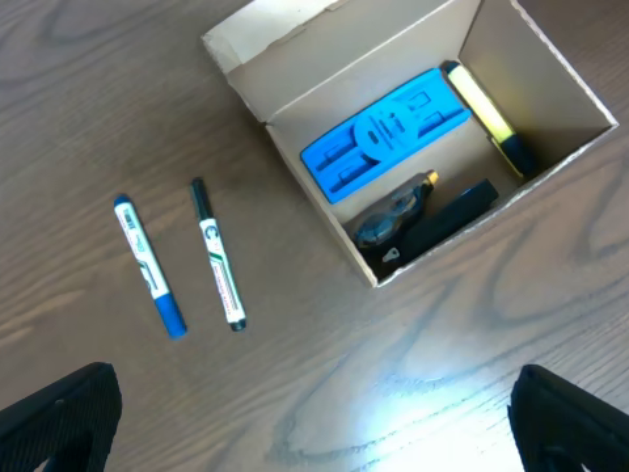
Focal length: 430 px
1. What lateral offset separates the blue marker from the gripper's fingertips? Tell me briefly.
0.144 m to the left, roughly.
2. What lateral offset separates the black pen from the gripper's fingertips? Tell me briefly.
0.081 m to the left, roughly.
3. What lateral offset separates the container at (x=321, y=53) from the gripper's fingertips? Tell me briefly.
0.008 m to the right, roughly.
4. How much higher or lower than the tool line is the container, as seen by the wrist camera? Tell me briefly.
0.055 m up in the tool frame.
